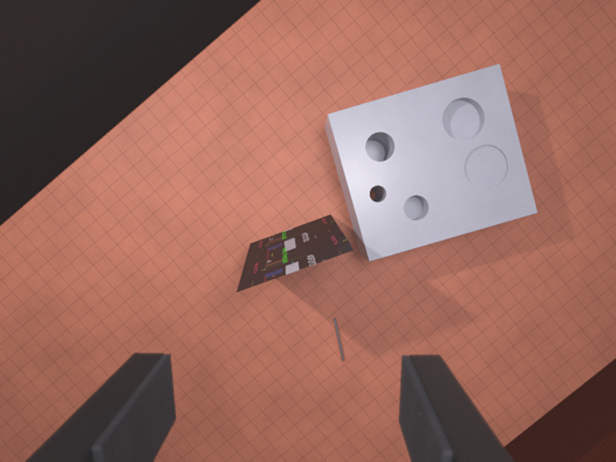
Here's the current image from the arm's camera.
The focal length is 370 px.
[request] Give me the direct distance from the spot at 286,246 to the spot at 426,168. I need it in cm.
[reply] 18.7 centimeters
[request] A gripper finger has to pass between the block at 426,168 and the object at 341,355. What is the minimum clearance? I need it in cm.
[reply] 9.4 centimeters
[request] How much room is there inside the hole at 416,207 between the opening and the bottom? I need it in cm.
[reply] 2.4 centimeters
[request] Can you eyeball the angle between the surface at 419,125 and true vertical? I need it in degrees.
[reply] 90°
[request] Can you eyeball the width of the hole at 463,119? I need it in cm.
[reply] 4.9 centimeters
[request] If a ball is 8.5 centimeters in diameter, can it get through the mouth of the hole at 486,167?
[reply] no
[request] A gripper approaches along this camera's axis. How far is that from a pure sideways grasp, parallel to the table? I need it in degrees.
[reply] 87°
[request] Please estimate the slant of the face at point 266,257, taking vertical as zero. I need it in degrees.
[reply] 11°
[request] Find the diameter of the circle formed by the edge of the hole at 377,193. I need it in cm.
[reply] 2.0 centimeters
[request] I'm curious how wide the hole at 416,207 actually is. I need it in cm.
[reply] 3.0 centimeters
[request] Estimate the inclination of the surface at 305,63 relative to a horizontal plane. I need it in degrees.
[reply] 0°
